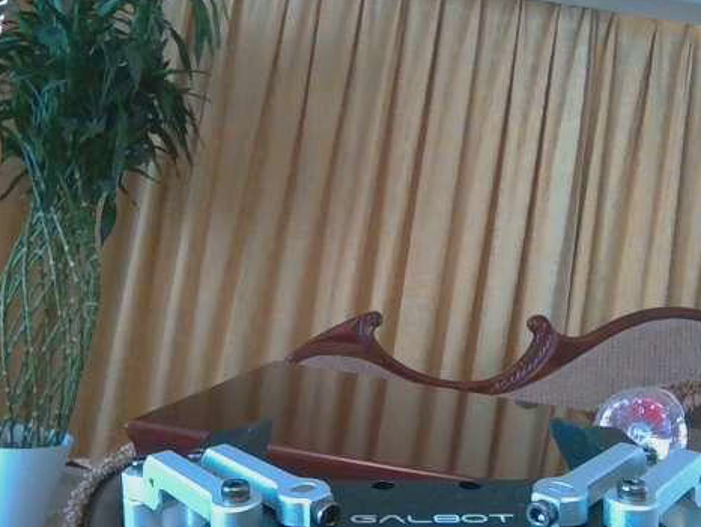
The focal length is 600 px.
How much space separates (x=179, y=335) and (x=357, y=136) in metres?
1.137

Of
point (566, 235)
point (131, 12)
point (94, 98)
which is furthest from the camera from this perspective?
point (566, 235)

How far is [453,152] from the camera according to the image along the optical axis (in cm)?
254.5

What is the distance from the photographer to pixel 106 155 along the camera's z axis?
6.164ft

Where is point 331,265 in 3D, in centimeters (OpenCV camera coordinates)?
(-7.8, 1.1, 254.6)

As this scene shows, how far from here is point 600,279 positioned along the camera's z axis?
98.55 inches

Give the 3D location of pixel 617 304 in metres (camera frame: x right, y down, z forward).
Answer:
(1.156, 0.178, 2.491)

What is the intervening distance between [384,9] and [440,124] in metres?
0.561

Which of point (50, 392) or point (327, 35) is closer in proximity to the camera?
point (50, 392)

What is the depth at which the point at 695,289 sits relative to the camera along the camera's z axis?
247.5cm

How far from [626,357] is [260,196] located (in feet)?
5.192

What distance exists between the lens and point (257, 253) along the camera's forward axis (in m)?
2.570

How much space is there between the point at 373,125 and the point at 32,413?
1687 millimetres

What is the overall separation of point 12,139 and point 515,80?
191.9 centimetres

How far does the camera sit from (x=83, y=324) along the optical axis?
195.7 cm

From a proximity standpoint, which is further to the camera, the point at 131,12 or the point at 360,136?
the point at 360,136

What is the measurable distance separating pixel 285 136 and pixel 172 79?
20.68 inches

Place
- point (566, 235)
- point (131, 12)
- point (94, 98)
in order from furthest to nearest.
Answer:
point (566, 235)
point (131, 12)
point (94, 98)

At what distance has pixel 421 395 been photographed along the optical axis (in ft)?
2.128

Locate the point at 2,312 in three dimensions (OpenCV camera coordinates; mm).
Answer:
(-1030, 147, 1795)

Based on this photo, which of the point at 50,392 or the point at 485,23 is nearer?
the point at 50,392

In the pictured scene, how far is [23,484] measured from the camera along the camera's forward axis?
1771 mm

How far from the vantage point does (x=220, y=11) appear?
8.693ft
